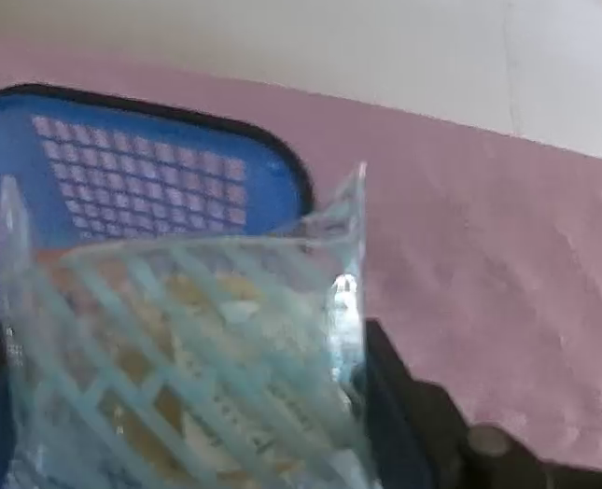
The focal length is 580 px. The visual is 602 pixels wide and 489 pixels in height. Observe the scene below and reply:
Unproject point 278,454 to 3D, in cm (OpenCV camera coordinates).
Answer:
(-0.3, 3.4, 8.8)

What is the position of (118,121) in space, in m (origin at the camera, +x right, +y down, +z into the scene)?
(-0.077, -0.052, 0.230)

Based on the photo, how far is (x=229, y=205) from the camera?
0.26 meters

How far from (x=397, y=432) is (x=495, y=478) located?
0.062 feet

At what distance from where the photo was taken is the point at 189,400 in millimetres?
88

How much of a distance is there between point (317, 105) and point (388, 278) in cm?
13.0

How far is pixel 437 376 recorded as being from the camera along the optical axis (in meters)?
0.30

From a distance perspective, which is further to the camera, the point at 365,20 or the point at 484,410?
the point at 365,20

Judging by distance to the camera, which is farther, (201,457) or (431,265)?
(431,265)

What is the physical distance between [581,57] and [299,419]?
1145 mm

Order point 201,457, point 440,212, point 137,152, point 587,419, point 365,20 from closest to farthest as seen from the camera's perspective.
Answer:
point 201,457 → point 137,152 → point 587,419 → point 440,212 → point 365,20

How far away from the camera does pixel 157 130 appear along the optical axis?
22.9 cm

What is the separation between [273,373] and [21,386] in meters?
0.04

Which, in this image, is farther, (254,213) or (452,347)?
(452,347)

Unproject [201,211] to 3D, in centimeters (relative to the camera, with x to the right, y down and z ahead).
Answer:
(-4.7, -1.5, 26.7)

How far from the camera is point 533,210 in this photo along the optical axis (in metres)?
0.35

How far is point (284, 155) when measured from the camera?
21.9 cm

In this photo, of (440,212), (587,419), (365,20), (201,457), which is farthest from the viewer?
(365,20)

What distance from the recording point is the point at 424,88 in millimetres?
955

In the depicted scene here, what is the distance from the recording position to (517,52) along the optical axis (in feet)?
3.29

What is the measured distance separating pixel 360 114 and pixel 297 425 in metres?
0.31

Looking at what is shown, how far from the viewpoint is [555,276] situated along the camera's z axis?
33.0cm

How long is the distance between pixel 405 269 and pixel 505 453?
0.840 ft
